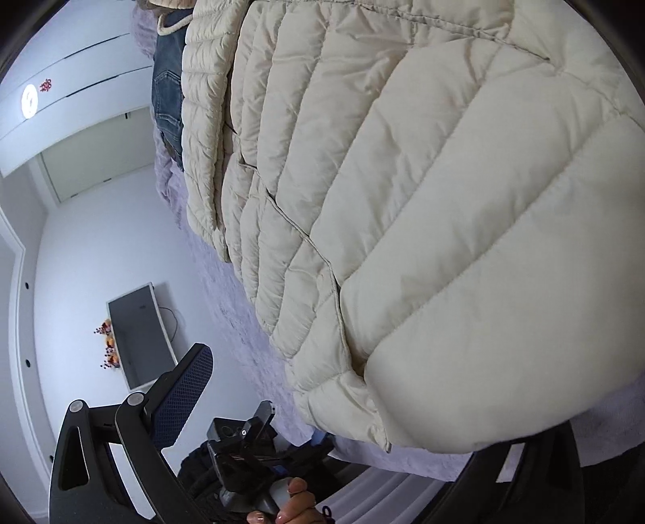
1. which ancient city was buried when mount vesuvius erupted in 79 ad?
pompeii (herculaneum was buried too)
2. distance camera the point at column 421, row 117
Reply in plain English.
Looks like 0.070 metres.
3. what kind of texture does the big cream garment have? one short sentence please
it's quilted, with stitched lines dividing it into puffy sections.
4. Could you work out the distance between the point at column 262, row 152 and the jacket at column 444, row 202? Reply in plain English.
Around 0.132 metres.
5. I'd like the distance from the camera to the jacket at column 444, row 202. Reply in plain English.
About 0.076 metres.
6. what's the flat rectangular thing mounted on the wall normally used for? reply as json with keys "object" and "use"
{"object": "tv", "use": "watching shows and videos"}
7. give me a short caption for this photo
puffy cream jacket laid out in a bedroom
